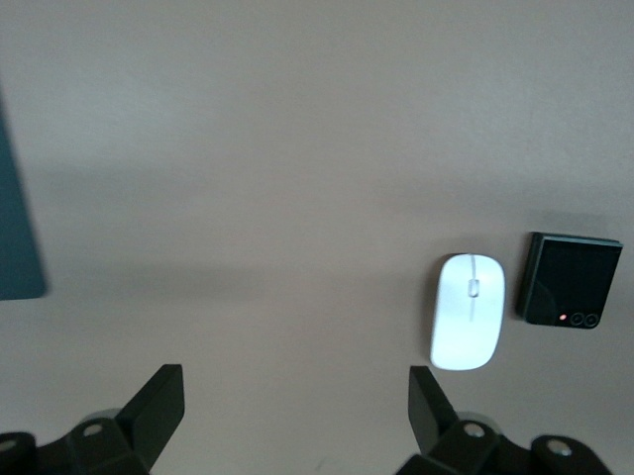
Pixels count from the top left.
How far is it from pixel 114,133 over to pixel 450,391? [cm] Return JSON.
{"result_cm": 39}

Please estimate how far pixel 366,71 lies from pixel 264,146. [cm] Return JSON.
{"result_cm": 10}

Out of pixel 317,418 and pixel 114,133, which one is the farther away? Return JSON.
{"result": "pixel 317,418"}

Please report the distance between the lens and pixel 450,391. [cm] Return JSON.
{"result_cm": 38}

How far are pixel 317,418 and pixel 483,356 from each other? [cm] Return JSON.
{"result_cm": 17}

